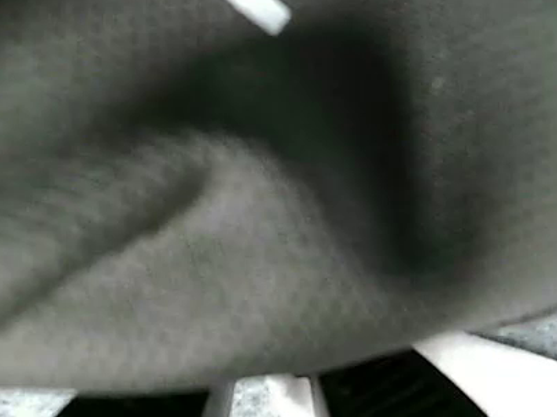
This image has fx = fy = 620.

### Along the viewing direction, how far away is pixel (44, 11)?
6.5 cm

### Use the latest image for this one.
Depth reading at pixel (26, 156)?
6.7 cm

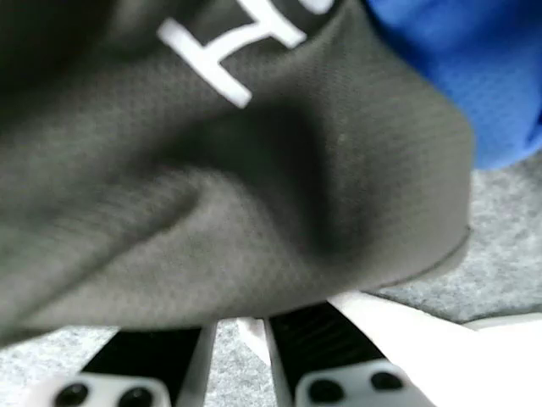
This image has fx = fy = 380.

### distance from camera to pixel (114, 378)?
7.4 cm

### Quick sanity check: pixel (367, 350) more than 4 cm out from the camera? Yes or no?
Yes

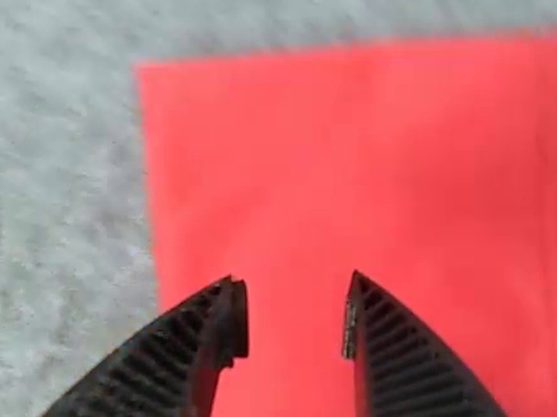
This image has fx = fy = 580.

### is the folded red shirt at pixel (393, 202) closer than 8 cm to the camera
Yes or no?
No

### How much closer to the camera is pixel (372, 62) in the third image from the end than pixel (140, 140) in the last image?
14.3 cm

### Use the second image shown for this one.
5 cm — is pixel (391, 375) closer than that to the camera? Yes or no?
No

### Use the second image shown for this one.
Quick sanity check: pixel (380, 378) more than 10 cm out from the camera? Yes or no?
No

